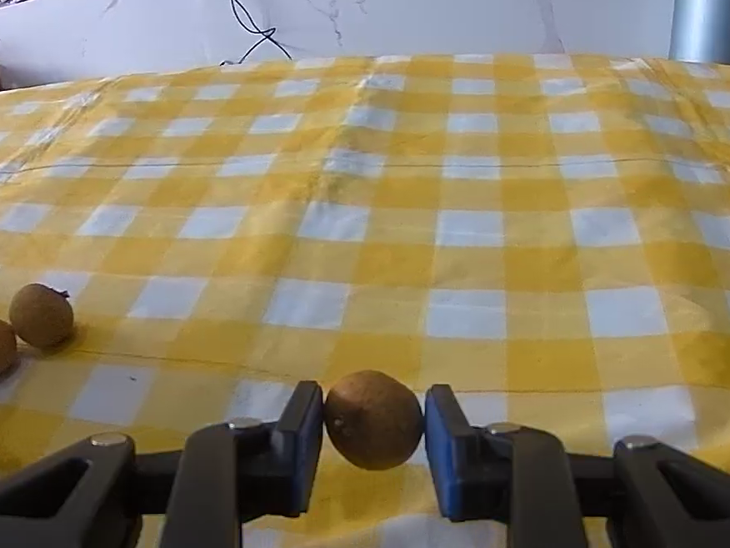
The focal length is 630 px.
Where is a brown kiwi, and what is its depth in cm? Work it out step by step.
Location: (373, 413)
Edges: (373, 370), (373, 470)
Size in the image = 470 - 370 = 100 px
Physical size ≈ 2.2 cm
Depth = focal length * physical size / size in the image = 630 * 2.2 / 100 = 13.9 cm
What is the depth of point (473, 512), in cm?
9.3
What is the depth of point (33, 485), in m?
0.08
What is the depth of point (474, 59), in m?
0.47
